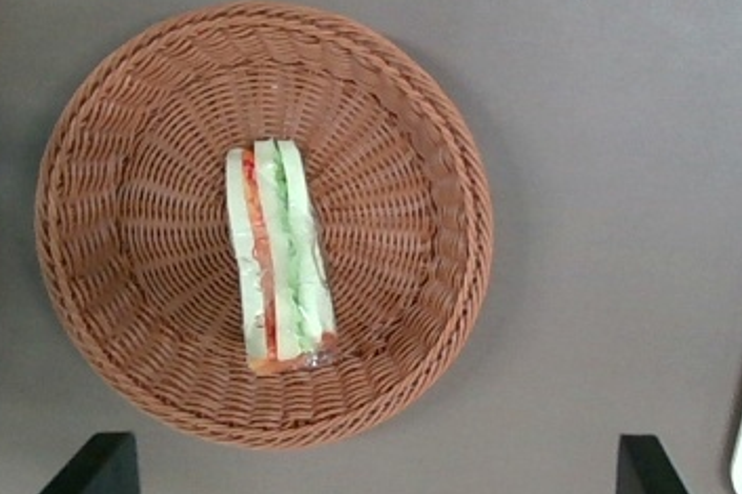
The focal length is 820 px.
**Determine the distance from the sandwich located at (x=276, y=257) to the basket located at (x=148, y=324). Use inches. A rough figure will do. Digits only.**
6

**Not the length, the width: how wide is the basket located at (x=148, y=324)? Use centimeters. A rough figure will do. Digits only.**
30

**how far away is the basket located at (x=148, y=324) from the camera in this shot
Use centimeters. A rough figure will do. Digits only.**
57

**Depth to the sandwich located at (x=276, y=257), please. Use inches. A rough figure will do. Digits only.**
19

